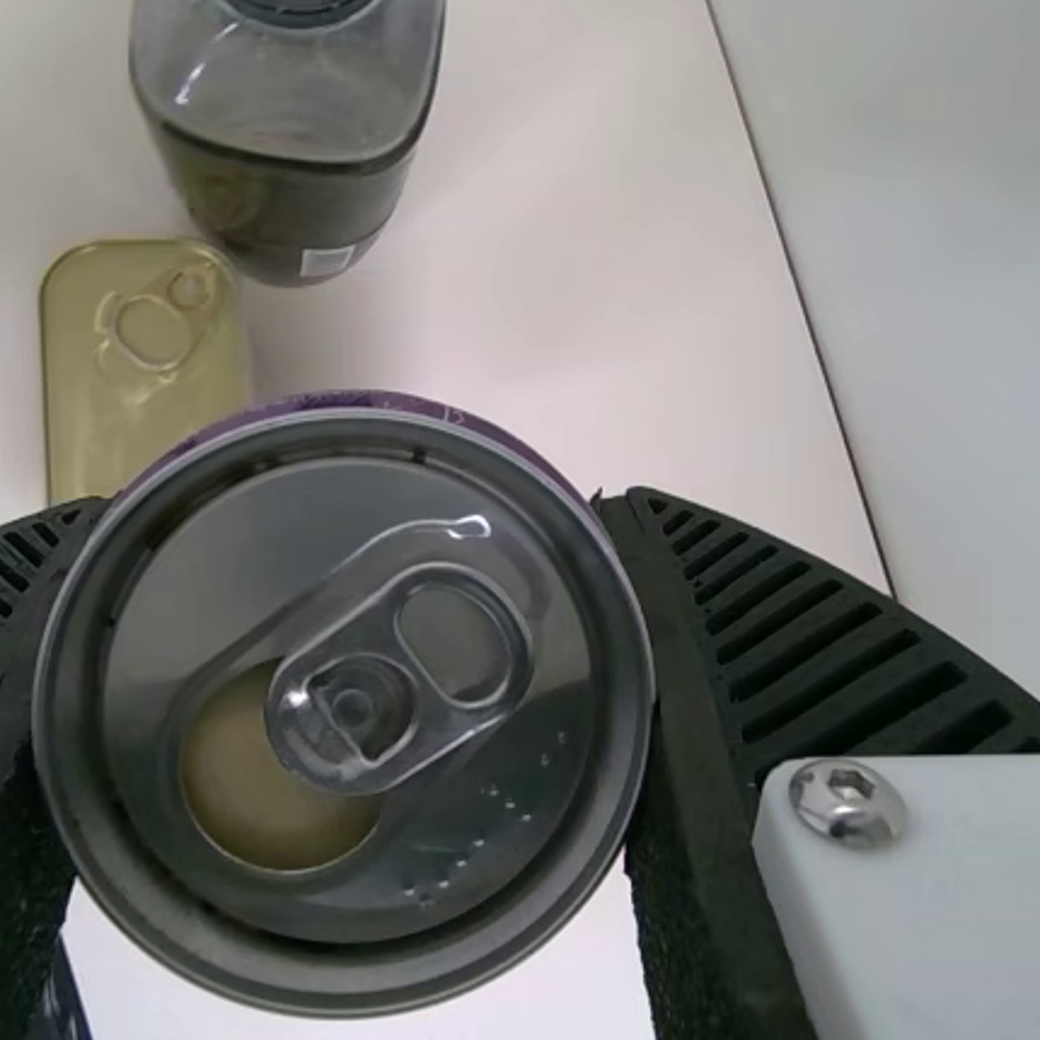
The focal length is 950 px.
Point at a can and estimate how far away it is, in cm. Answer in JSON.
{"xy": [344, 688], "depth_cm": 8.2}
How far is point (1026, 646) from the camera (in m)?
0.29
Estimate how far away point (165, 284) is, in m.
0.27
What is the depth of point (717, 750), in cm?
7.6
